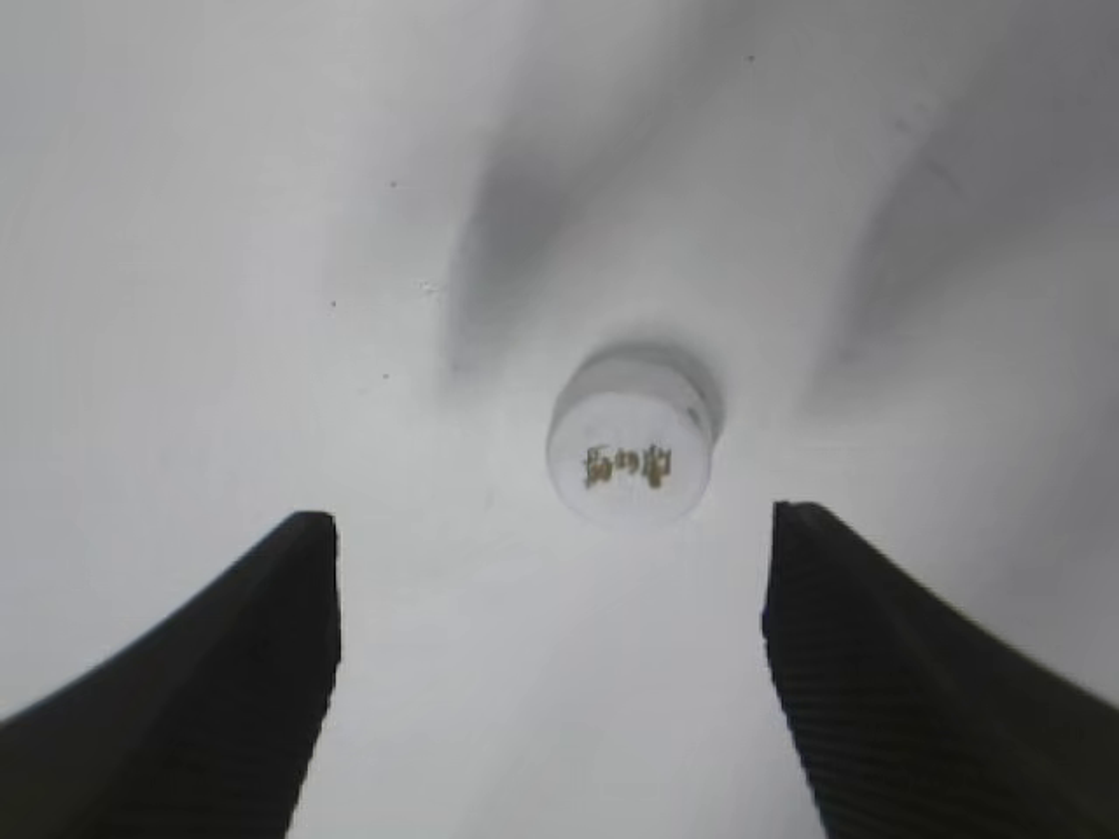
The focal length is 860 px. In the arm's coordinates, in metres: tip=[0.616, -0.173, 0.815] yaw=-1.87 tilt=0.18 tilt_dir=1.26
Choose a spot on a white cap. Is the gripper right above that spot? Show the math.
White cap: pixel (632, 441)
Spot straight below the gripper: (581, 472)
Error right in the picture ~ 0.009 m
Error up in the picture ~ 0.006 m
Picture right, in the arm's axes = (cos(yaw), sin(yaw)) = (cos(-1.87), sin(-1.87)) = (-0.295, -0.956)
Picture up, in the arm's axes = (-sin(yaw), cos(yaw)) = (0.956, -0.295)
Move = error right * picture right + error up * picture up = 0.009 * (-0.295, -0.956) + 0.006 * (0.956, -0.295) = (0.003, -0.010) m
Target = tip + move = (0.616, -0.173) + (0.003, -0.010) = (0.619, -0.183) m
Length of the move = sqrt(0.003**2 + (-0.010)**2) = 0.010 m
Lined up (within 0.02 m)? 0.010 < 0.02, so yes
